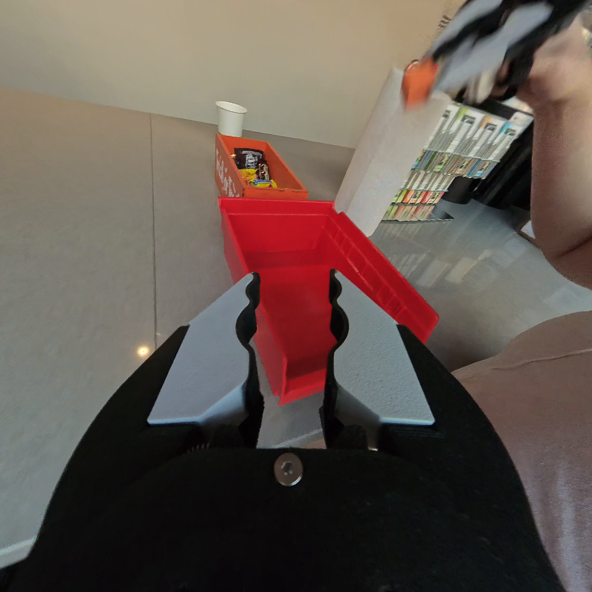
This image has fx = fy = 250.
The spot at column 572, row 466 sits 17 cm from the camera.
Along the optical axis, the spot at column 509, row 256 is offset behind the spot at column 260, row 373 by 44 cm.
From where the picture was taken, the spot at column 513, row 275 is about 67 cm away.
